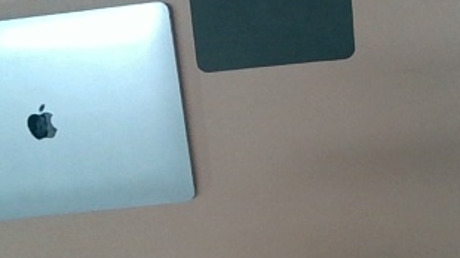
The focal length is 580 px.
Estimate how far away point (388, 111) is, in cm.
60.8
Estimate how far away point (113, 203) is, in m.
0.624
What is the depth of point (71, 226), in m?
0.634
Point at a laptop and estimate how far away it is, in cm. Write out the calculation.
Position in the image: (51, 114)
Opposite edges: (25, 17), (49, 213)
Apparent size = √((49 - 25)² + (213 - 17)²) = 197 px
Actual size ≈ 21.0 cm
Depth = focal length · actual size / apparent size = 580 · 21.0 / 197 = 61.8 cm
